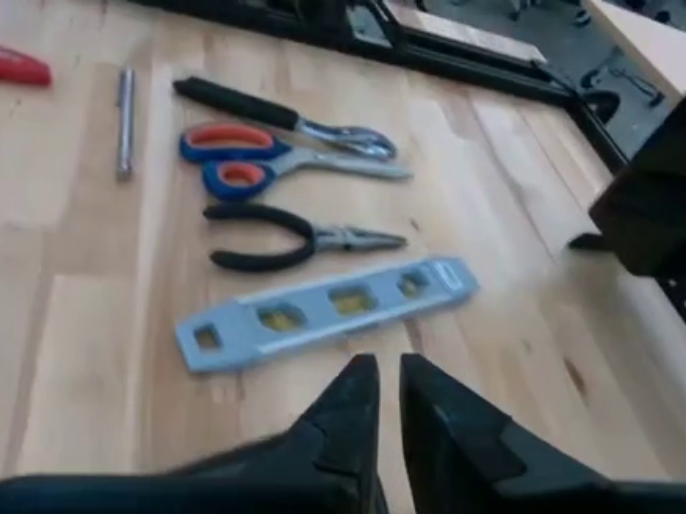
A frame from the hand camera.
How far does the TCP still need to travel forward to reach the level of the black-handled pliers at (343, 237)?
approx. 26.8 cm

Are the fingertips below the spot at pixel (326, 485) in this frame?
no

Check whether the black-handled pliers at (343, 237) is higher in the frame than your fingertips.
yes

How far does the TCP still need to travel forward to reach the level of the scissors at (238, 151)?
approx. 30.8 cm

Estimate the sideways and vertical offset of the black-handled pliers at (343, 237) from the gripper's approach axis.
left: 0.9 cm / down: 4.4 cm

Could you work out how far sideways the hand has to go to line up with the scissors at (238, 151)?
left: 9.1 cm

